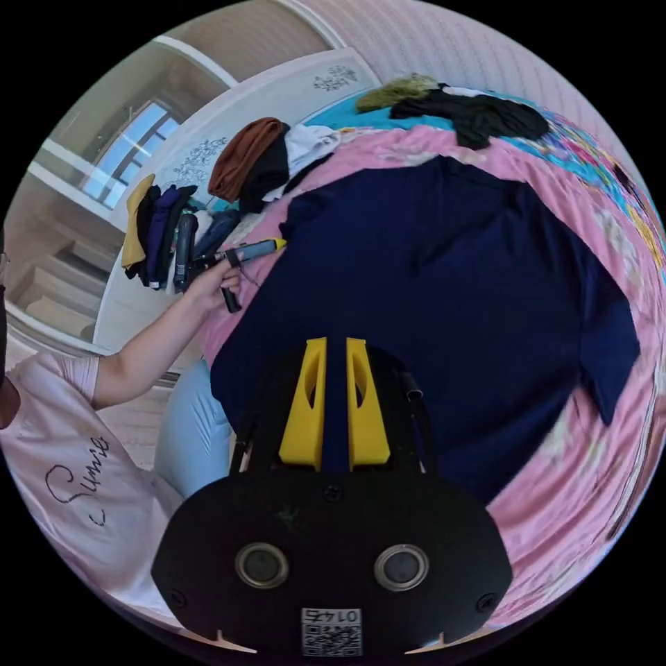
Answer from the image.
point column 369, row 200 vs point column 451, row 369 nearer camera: Point column 451, row 369.
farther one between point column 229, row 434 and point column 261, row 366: Point column 229, row 434.
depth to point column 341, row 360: 0.207 meters.
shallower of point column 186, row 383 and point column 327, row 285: Point column 327, row 285.
